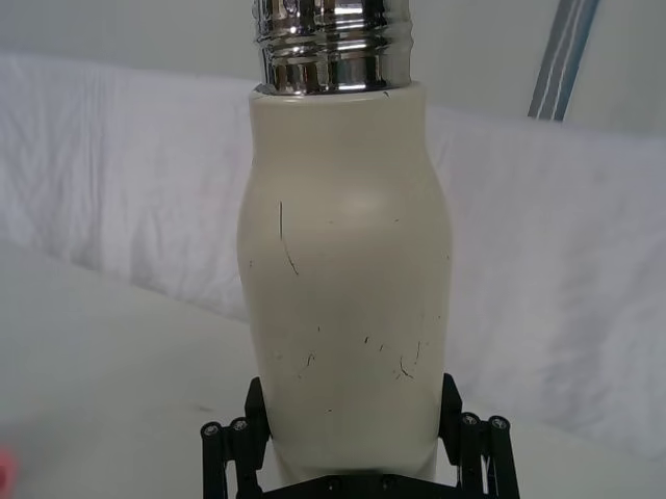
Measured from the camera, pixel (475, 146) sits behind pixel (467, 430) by 30.9cm.
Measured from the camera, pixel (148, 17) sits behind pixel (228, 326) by 18.5cm.
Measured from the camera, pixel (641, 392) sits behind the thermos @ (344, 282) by 35.6cm.
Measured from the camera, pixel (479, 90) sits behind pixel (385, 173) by 51.6cm.
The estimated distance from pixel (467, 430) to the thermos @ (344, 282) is 7.9cm.
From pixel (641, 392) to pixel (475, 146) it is 33.9cm.
